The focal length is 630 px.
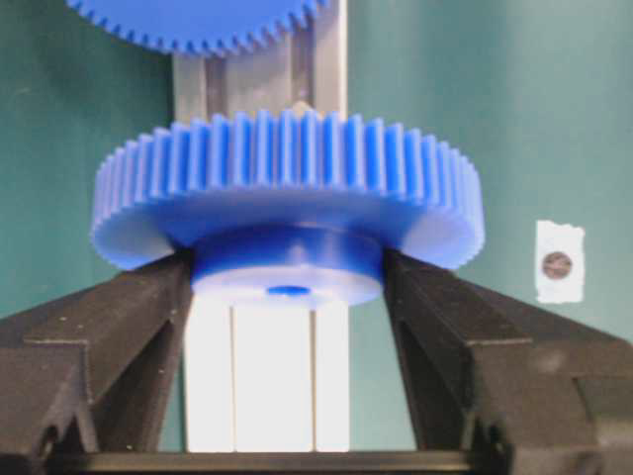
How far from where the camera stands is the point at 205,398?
0.232 meters

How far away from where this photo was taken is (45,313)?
0.109 meters

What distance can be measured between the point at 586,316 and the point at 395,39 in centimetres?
11.8

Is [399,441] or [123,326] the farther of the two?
[399,441]

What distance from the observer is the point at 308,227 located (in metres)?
0.134

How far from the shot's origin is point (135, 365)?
0.437 ft

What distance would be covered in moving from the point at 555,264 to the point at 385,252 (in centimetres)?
9.9

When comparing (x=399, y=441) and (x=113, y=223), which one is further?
(x=399, y=441)

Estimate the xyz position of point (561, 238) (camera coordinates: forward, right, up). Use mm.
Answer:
(221, 90, -2)

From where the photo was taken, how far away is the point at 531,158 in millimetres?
217

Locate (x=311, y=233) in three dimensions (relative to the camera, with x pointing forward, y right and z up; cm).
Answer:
(13.4, 0.1, 0.0)

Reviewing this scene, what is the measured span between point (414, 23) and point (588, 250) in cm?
10.0

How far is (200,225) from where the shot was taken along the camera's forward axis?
0.134 meters

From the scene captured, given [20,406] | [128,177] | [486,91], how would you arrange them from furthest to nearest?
[486,91] > [128,177] > [20,406]

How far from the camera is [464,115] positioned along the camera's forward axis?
0.694ft

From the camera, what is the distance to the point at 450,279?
132mm

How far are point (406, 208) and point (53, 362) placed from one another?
7.0 centimetres

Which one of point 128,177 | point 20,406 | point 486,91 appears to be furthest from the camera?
point 486,91

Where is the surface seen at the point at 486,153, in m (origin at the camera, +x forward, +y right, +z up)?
(0.217, 0.062, 0.027)

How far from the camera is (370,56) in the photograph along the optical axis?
0.207 meters

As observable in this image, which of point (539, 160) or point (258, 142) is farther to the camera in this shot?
point (539, 160)

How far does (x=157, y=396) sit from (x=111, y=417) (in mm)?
11

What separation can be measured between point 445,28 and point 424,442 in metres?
0.136
